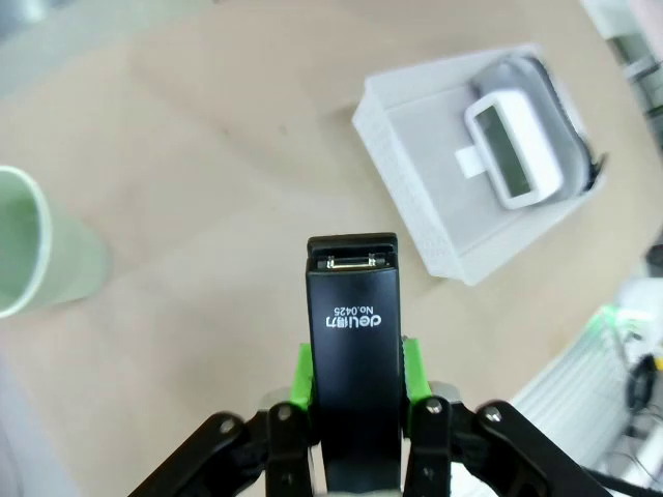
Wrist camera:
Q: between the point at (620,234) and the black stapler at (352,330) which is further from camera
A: The point at (620,234).
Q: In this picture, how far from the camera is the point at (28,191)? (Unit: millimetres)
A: 187 mm.
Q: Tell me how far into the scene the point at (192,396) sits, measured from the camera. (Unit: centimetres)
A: 32.3 cm.
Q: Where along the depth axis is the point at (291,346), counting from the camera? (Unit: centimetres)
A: 35.4 cm.
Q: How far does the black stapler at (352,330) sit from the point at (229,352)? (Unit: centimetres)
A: 25.5 cm.
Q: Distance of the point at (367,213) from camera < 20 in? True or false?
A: True.
